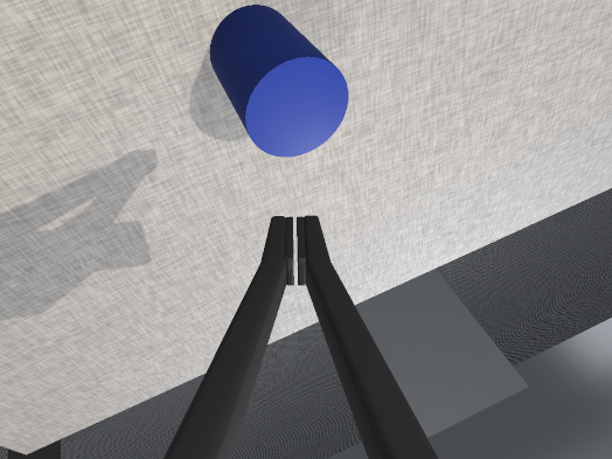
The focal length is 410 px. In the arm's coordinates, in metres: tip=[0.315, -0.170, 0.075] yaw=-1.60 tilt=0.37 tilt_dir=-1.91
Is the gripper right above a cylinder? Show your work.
Cylinder: at (277, 82)
Going straight down, the gripper lands at: (193, 39)
Error right in the picture ≈ 0.022 m
Error up in the picture ≈ 0.004 m
Picture right, in the arm's axes = (cos(yaw), sin(yaw)) = (cos(-1.60), sin(-1.60)) = (-0.029, -1.000)
Picture up, in the arm's axes = (-sin(yaw), cos(yaw)) = (1.000, -0.029)
Move = error right × picture right + error up × picture up = 0.022 × (-0.029, -1.000) + 0.004 × (1.000, -0.029) = (0.003, -0.022) m
Target = tip + move = (0.315, -0.170) + (0.003, -0.022) = (0.318, -0.192) m
Length of the move = √(0.003² + (-0.022)²) = 0.022 m
Lined up (within 0.02 m)? 0.022 ≥ 0.02, so no
